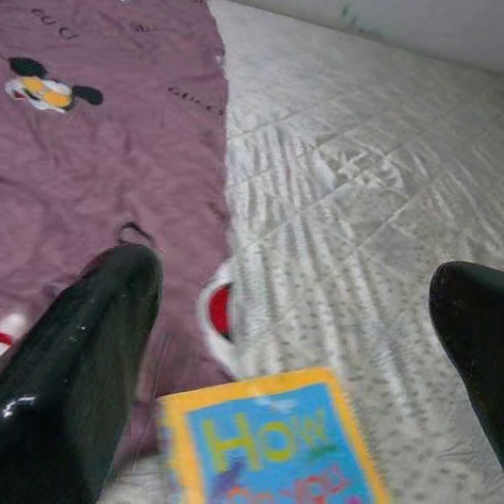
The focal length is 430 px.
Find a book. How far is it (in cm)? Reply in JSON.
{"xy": [275, 439], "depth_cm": 34.8}
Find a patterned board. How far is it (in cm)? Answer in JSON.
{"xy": [381, 162], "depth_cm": 77.7}
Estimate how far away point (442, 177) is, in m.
0.803
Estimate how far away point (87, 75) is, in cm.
66.4
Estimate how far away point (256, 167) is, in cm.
65.3
